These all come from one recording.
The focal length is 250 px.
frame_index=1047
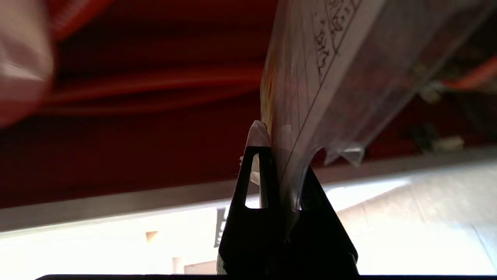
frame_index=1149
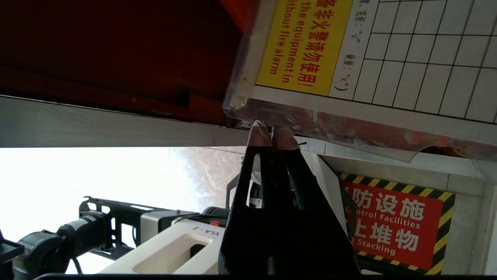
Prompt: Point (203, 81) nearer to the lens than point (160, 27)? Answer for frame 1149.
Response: no

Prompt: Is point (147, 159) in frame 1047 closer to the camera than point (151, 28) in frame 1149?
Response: no

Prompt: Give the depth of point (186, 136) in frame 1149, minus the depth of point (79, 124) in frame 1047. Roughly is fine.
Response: -0.06 meters

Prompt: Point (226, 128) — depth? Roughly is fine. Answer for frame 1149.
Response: 0.30 meters

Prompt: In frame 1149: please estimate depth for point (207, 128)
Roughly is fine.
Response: 0.25 meters

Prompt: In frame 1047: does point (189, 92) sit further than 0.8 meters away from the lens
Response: no

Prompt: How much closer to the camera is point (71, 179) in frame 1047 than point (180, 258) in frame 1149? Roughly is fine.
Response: 0.26 meters

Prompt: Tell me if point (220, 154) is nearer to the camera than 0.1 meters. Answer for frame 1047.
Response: no

